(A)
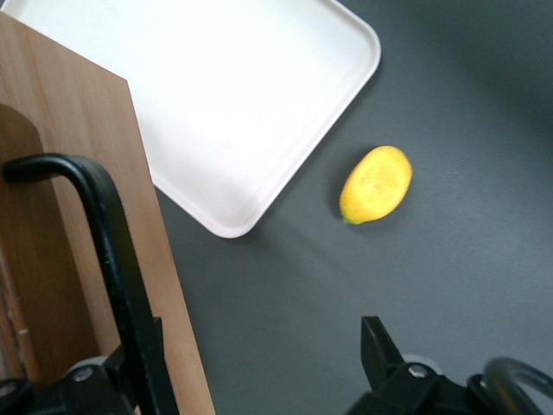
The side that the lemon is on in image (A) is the right.
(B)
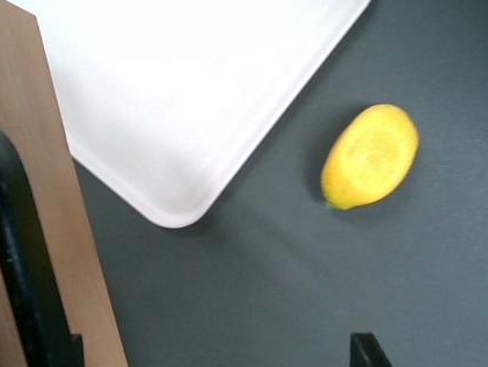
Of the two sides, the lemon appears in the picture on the right.
